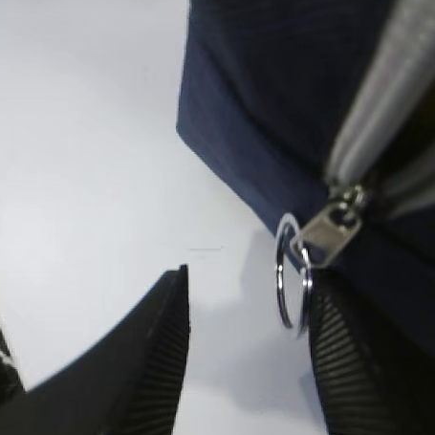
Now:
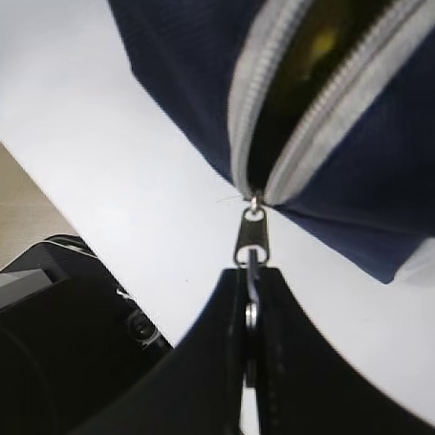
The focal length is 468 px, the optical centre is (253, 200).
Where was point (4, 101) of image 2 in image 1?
out of view
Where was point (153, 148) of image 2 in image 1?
[124, 152]
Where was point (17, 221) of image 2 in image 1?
out of view
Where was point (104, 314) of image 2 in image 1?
out of view
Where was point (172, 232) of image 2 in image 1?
[117, 271]
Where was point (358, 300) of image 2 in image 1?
hidden
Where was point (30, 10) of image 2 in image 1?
out of view
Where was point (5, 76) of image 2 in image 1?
out of view
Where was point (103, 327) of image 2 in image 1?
out of view
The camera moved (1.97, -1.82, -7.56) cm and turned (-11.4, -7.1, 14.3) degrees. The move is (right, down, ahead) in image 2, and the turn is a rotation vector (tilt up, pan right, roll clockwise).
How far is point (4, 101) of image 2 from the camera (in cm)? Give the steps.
Same point in image 1: out of view, so can't triangulate
Depth by eye: about 28.6 cm
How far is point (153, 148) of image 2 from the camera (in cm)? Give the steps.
Same point in image 1: (124, 152)
Lens distortion: small
With the camera's turn undone = (124, 152) rotated by (11.4, 7.1, -14.3) degrees = (161, 85)
Shift in y = 85 - 148 = -63 px
Pixels from centre = 85 - 200 = -115 px
Depth = (focal length * move down - pixels from centre * move ahead) / shift = (468 * (-1.82) - (-115) * (-7.56)) / (-63) = (-851.76 - 869.4) / (-63) = -1721.16 / (-63) = 27.3 cm
